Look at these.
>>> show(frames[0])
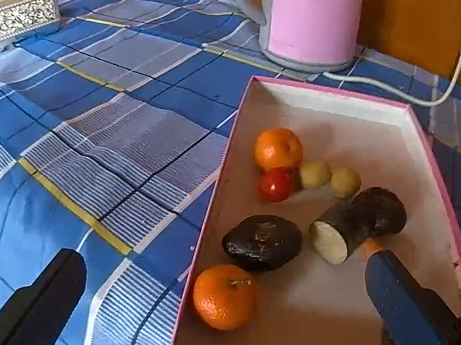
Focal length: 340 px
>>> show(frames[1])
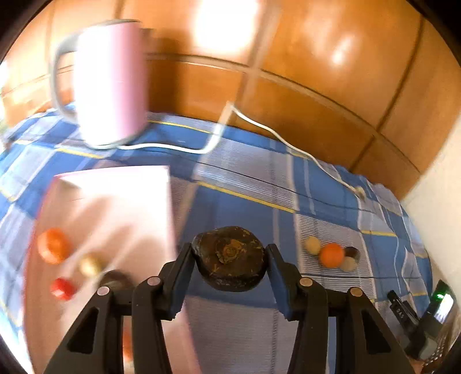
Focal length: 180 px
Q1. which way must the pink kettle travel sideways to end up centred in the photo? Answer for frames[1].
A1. Right.

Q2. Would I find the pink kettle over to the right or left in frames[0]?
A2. Right.

